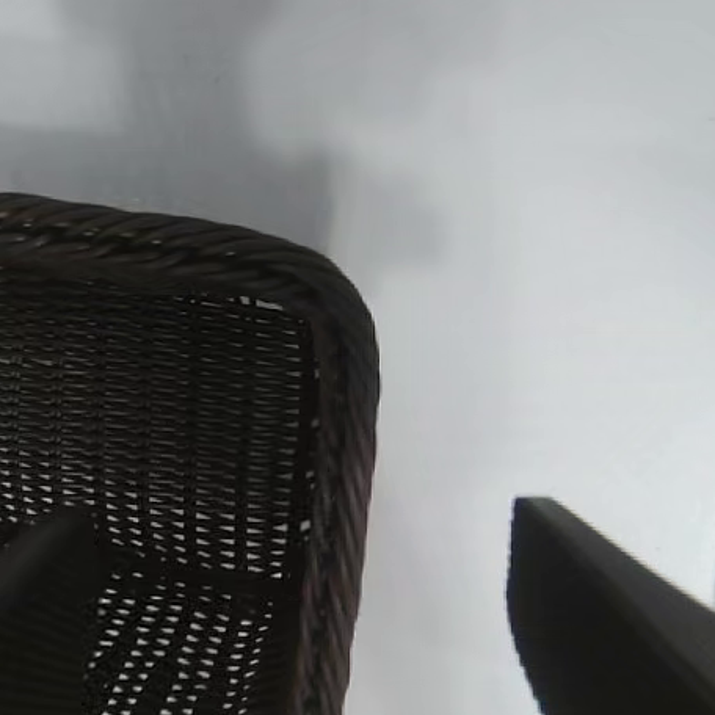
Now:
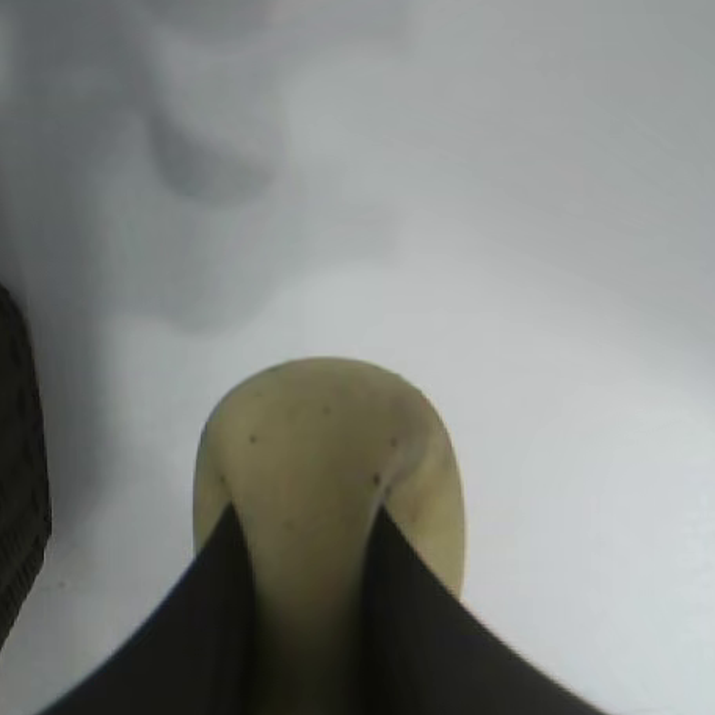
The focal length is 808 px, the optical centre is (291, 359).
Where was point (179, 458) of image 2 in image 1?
hidden
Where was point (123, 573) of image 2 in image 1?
[431, 653]
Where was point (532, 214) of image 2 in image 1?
out of view
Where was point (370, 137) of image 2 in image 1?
out of view
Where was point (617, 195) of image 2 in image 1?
out of view
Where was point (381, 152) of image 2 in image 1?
out of view
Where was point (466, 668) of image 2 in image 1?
on the gripper
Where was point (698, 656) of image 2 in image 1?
out of view
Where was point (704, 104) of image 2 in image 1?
out of view
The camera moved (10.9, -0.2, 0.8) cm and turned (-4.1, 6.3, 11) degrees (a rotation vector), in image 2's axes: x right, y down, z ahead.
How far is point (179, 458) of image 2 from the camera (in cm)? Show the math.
Same point in image 1: hidden, so can't triangulate
Depth ≈ 32.3 cm
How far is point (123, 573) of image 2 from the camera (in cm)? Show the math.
Same point in image 1: (431, 653)
Lens distortion: small
Corrected for the turn = (431, 653) rotated by (4.1, -6.3, -11) degrees = (385, 563)
Parallax in x = 385 − 123 = 262 px
Pixels from centre = 385 − 291 = 94 px
Depth = (focal length × move right − pixels from centre × move ahead) ÷ parallax = (808 × 10.9 − 94 × 0.8) ÷ 262 = (8807.2 − 75.2) ÷ 262 = 8732 ÷ 262 = 33.3 cm
